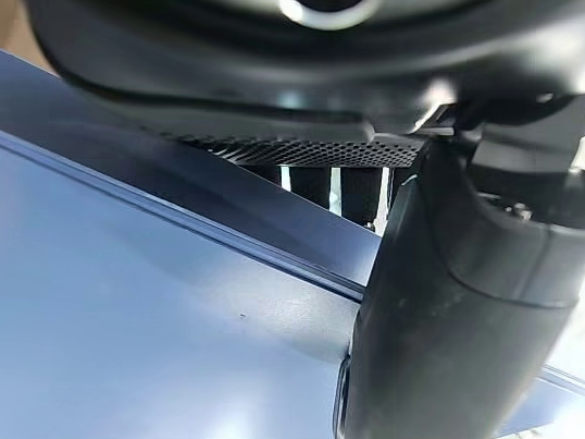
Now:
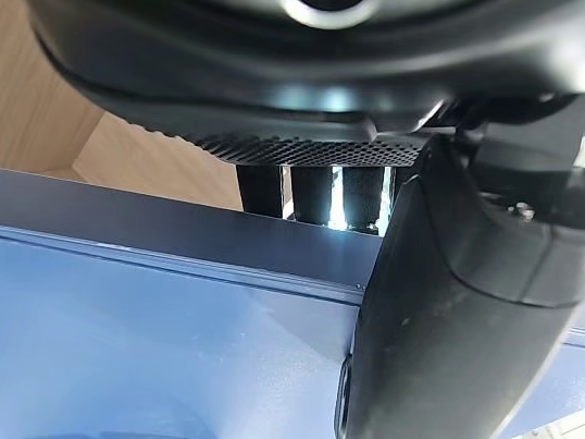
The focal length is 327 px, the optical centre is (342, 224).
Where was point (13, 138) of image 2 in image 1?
out of view
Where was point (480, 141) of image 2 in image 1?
on the gripper
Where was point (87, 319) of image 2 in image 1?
out of view
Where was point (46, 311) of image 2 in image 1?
out of view
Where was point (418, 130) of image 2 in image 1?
on the gripper
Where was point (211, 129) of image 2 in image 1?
on the gripper
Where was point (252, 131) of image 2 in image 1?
on the gripper
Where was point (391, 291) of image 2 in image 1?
on the gripper
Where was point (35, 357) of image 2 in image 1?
out of view
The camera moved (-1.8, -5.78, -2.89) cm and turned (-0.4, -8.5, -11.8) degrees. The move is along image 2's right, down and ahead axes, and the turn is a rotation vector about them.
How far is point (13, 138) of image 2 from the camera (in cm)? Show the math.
Same point in image 1: out of view, so can't triangulate
Estimated depth ≈ 52.7 cm
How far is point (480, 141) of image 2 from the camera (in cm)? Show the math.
Same point in image 1: it moves with the camera, so can't triangulate
Estimated depth ≈ 5.7 cm
